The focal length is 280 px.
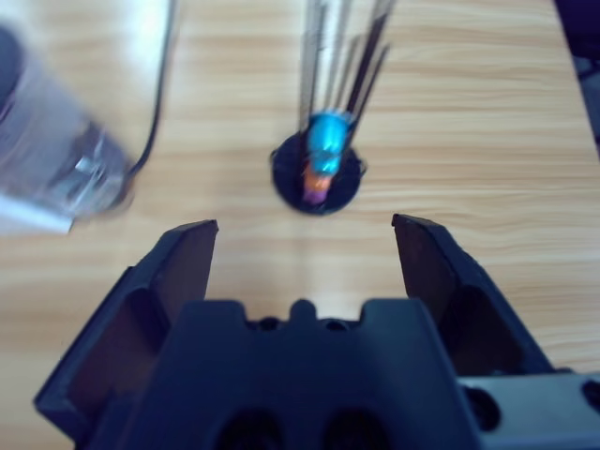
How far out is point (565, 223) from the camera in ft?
1.144

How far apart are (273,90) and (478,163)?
28.2 centimetres

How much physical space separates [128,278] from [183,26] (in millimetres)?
437

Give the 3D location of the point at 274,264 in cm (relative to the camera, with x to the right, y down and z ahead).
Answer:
(-3.8, 3.1, 31.9)

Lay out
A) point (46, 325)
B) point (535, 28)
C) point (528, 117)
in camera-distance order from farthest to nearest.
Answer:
1. point (535, 28)
2. point (528, 117)
3. point (46, 325)

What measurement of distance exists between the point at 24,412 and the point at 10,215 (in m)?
0.205

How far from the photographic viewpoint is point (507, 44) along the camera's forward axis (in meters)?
0.395

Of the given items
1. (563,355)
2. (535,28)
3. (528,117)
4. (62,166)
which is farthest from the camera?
(535,28)

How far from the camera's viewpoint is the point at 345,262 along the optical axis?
0.324 meters

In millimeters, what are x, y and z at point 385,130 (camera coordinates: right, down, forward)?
(102, -138, 360)

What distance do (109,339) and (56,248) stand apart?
1.112 feet

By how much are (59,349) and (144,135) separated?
25.7 centimetres

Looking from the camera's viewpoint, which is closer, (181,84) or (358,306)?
(358,306)

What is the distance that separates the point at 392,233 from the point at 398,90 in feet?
0.648

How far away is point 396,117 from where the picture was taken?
1.194 ft

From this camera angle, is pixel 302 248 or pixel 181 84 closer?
pixel 302 248

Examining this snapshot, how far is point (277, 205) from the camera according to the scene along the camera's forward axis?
333 millimetres

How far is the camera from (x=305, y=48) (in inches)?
14.88

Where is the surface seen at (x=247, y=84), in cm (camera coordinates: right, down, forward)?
(-7.7, -19.9, 36.2)

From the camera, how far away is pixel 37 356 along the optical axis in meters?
0.284

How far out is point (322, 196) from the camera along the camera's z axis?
29.6cm

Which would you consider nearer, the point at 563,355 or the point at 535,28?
the point at 563,355

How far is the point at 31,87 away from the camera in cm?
17.8
